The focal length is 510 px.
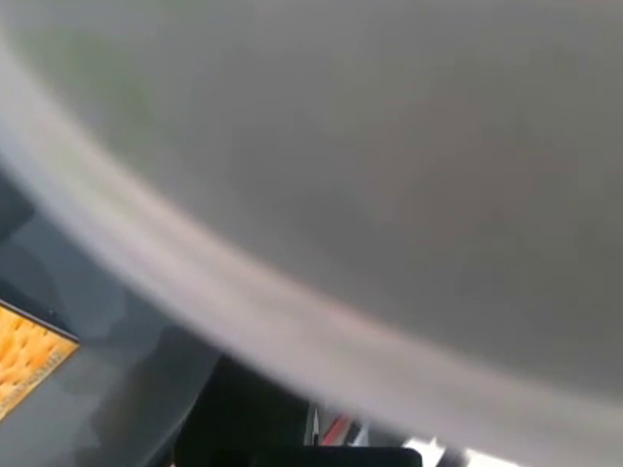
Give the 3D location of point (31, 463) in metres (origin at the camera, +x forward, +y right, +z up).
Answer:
(0.230, -0.118, -0.098)

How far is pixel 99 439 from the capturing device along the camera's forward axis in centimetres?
23.3

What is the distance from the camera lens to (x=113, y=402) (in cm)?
23.8

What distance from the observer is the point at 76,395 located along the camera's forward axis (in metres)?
0.239

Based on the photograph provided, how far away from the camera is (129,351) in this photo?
244 mm

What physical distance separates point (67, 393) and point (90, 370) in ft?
0.043

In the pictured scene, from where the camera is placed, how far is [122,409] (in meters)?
0.237

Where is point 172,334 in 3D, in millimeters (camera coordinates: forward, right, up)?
(248, -64, -48)

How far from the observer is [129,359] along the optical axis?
0.244 metres

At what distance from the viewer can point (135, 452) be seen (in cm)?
23.2

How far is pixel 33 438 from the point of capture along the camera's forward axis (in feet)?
0.766

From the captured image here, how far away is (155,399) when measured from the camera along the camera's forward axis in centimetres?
23.9

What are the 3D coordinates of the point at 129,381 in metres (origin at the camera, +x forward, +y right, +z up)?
(0.241, -0.081, -0.067)
